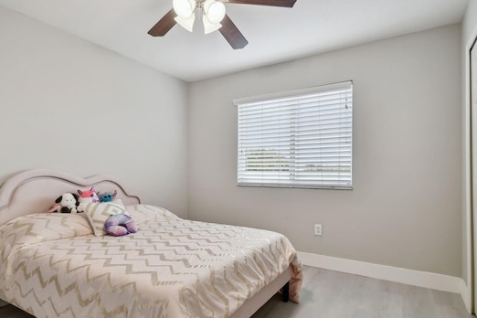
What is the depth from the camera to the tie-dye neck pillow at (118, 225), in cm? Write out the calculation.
Opposite edges: (103, 225), (136, 225)
Real size across the line of sight ≈ 27.6 cm
Size in pixels = 136 − 103 = 33 px
Focal length ≈ 270 px
Distance from the camera = focal length × real size / size in pixels = 270 × 27.6 / 33 = 225.8 cm
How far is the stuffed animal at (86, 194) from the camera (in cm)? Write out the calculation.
Opposite edges: (77, 194), (97, 194)
Real size across the line of sight ≈ 19.5 cm
Size in pixels = 97 − 77 = 20 px
Distance from the camera = focal length × real size / size in pixels = 270 × 19.5 / 20 = 263.2 cm
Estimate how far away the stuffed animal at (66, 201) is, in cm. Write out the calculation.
Opposite edges: (48, 210), (80, 210)
Real size across the line of sight ≈ 28.7 cm
Size in pixels = 80 − 48 = 32 px
Distance from the camera = focal length × real size / size in pixels = 270 × 28.7 / 32 = 242.2 cm
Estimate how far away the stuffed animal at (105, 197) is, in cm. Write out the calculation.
Opposite edges: (97, 197), (116, 194)
Real size across the line of sight ≈ 20.1 cm
Size in pixels = √((116 − 97)² + (197 − 194)²) = 19 px
Distance from the camera = focal length × real size / size in pixels = 270 × 20.1 / 19 = 285.6 cm
